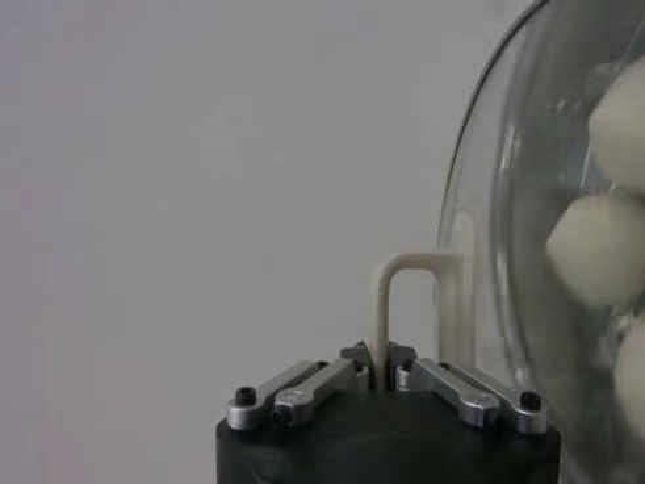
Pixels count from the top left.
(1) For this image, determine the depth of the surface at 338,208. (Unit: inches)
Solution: ~20.5 in
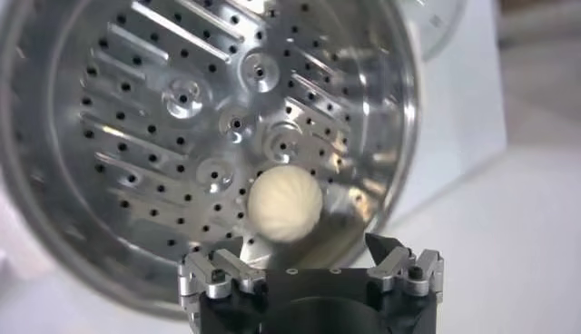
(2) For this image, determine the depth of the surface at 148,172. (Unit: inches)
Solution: ~10.2 in
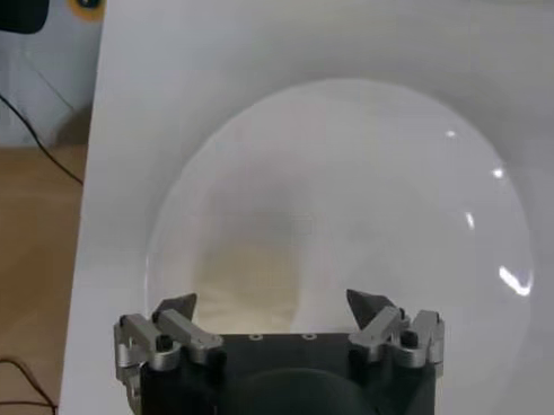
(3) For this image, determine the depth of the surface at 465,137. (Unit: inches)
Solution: ~11.9 in
